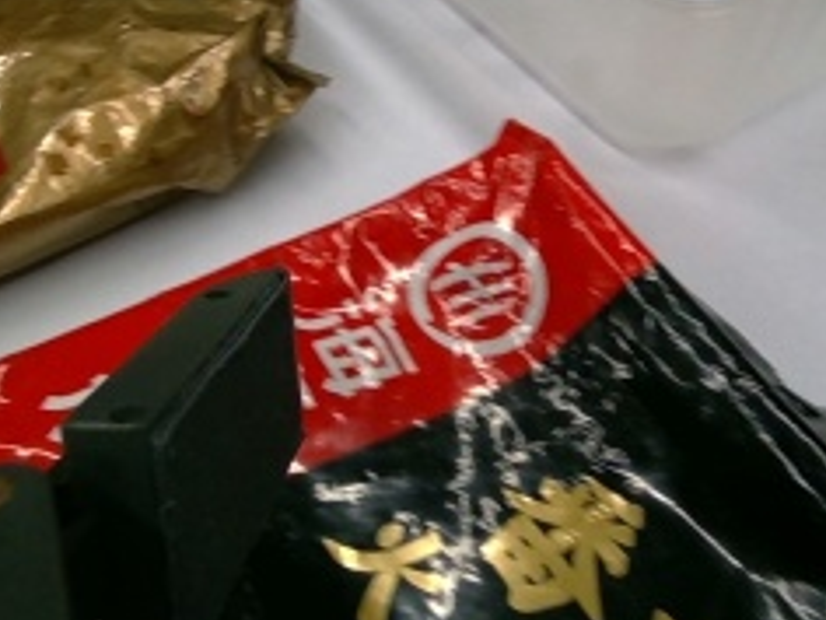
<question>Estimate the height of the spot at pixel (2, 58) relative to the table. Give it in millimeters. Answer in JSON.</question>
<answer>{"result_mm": 32}</answer>
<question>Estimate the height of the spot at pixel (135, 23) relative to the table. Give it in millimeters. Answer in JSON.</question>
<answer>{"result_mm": 33}</answer>
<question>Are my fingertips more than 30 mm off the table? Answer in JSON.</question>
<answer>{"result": true}</answer>
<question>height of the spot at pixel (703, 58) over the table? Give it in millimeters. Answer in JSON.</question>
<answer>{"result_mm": 39}</answer>
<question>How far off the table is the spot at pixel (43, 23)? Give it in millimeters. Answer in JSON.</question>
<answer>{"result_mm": 34}</answer>
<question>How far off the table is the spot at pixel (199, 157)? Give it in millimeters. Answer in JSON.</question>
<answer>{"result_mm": 17}</answer>
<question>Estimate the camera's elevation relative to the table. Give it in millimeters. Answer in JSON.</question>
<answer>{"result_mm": 144}</answer>
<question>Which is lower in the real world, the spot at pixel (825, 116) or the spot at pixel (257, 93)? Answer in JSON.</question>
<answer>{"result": "spot at pixel (825, 116)"}</answer>
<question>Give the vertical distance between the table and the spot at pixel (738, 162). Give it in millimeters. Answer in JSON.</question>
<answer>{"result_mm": 0}</answer>
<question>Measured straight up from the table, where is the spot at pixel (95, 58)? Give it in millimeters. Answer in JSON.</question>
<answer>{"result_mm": 32}</answer>
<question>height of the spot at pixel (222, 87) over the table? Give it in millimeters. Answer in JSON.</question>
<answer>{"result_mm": 27}</answer>
